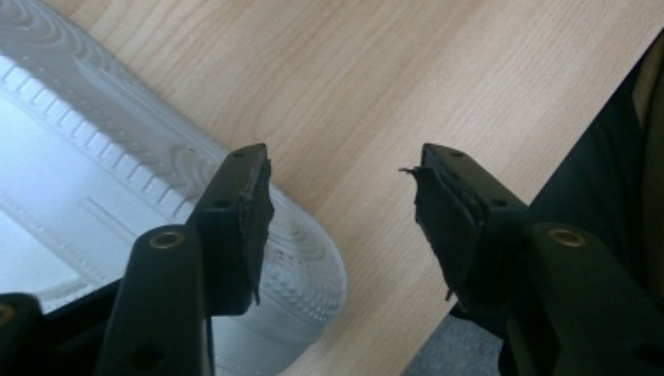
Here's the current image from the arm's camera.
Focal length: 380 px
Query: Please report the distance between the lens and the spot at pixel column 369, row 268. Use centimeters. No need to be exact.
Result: ~19 cm
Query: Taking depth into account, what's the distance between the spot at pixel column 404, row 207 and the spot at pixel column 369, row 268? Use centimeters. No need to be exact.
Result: ~4 cm
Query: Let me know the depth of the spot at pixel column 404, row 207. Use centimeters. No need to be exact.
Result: ~19 cm
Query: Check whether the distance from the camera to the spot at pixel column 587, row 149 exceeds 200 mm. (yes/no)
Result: yes
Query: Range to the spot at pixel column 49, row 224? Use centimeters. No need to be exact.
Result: ~13 cm
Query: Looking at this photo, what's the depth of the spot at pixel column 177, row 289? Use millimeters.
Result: ~60 mm
